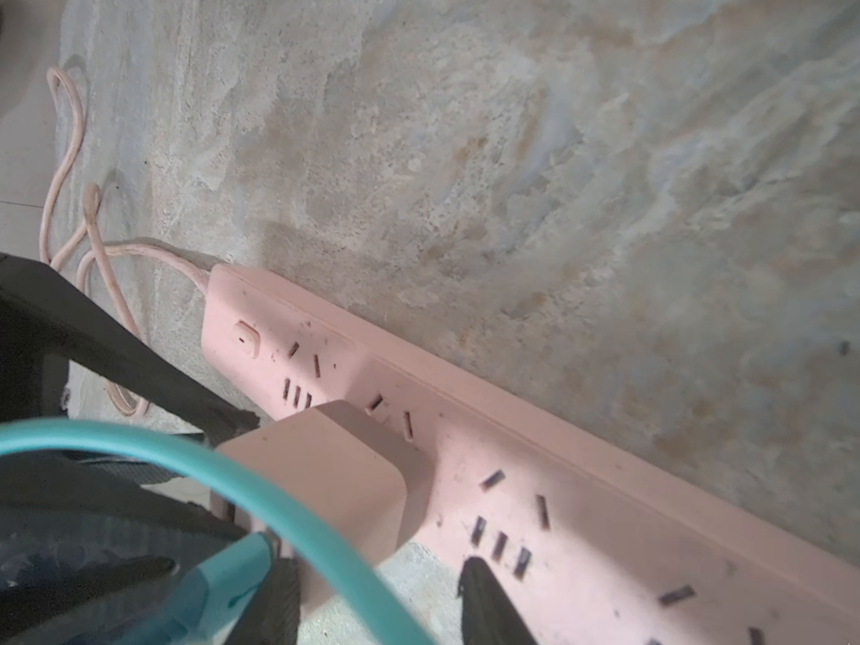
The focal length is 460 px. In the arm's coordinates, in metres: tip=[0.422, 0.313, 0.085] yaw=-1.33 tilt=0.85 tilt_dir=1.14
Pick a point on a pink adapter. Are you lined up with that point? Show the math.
Pink adapter: pixel (679, 599)
Spot straight below the gripper: (472, 522)
Offset right in the picture ≈ 0.047 m
Offset up in the picture ≈ -0.002 m
Picture right, in the arm's axes = (cos(yaw), sin(yaw)) = (cos(-1.33), sin(-1.33)) = (0.238, -0.971)
Picture up, in the arm's axes = (-sin(yaw), cos(yaw)) = (0.971, 0.238)
Move = offset right * picture right + offset up * picture up = 0.047 * (0.238, -0.971) + (-0.002) * (0.971, 0.238) = (0.009, -0.046) m
New position = tip + move = (0.422, 0.313) + (0.009, -0.046) = (0.431, 0.267) m
Distance to move = sqrt(0.009^2 + (-0.046)^2) = 0.047 m
Lined up (within 0.02 m)? 0.047 >= 0.02, so no
